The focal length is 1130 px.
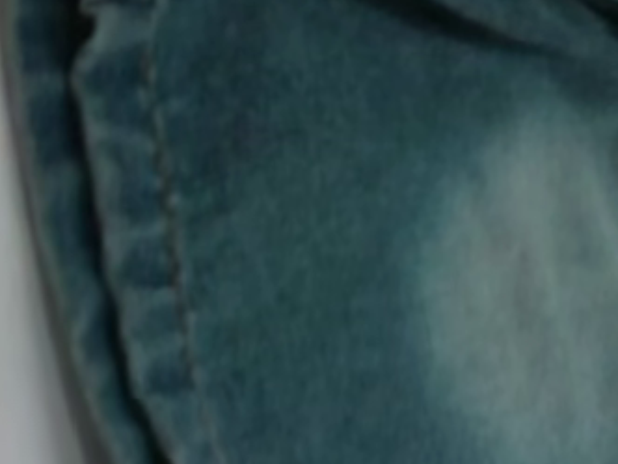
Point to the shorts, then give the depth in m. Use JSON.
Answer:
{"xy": [133, 271], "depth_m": 0.180}

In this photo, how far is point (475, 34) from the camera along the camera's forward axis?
26.7 cm

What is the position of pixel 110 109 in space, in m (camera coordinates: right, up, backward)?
(-0.032, 0.020, -0.180)

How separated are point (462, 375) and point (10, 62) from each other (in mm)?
124

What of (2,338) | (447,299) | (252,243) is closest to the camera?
(2,338)

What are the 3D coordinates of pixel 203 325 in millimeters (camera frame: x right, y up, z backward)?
(-18, -16, -190)

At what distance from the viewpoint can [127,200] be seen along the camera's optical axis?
0.592ft

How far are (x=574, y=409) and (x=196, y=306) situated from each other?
12.8cm

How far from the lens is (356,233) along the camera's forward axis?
225 millimetres

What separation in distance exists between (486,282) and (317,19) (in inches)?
2.90

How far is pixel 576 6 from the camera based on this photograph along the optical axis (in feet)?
0.891

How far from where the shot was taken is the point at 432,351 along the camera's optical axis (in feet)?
0.789

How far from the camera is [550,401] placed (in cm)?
27.4

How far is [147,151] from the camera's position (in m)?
0.185

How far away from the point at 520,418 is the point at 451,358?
0.098 ft

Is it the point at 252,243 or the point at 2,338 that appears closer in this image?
the point at 2,338

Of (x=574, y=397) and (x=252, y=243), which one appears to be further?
(x=574, y=397)

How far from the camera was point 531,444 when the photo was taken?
0.265 meters
